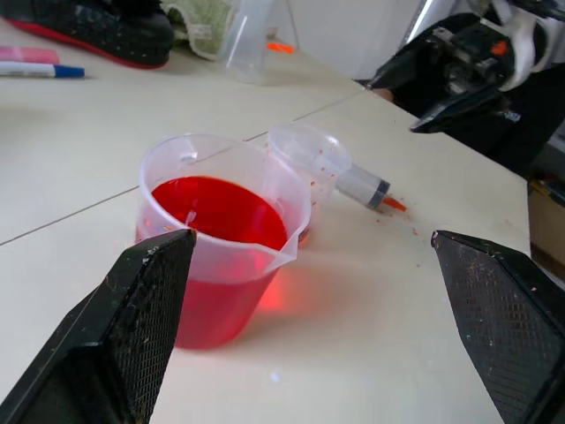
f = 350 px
### Relative to the camera, is the spot at pixel (312, 134) farther off than the spot at pixel (155, 367)? Return a boolean.
True

### Could you estimate how far the spot at pixel (86, 308) is from the camera (meters)?
0.061

### how far away is the spot at pixel (265, 27) from the camera in this shot
Report lengths in meters.
0.557

### Could you estimate how far the spot at pixel (23, 26) is from the camera (meters)?
0.432

